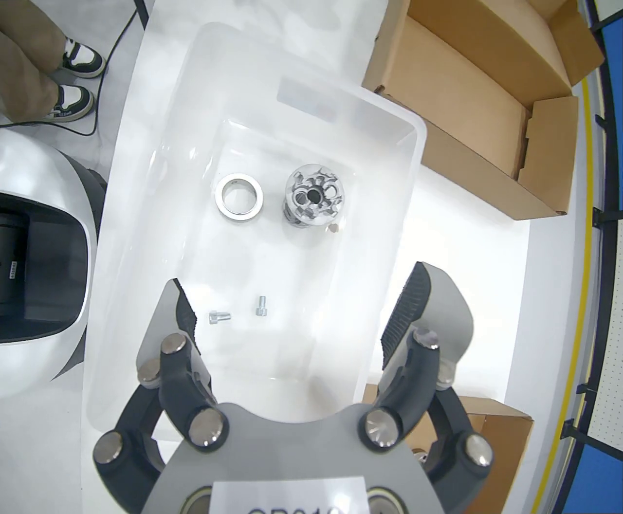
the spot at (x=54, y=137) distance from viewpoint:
0.694 meters
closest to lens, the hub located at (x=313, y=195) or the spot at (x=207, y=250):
The hub located at (x=313, y=195)
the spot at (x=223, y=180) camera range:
0.240 meters
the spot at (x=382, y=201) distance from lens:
0.221 meters
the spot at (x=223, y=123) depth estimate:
0.252 meters
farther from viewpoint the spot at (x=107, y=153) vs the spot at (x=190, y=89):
The spot at (x=107, y=153)
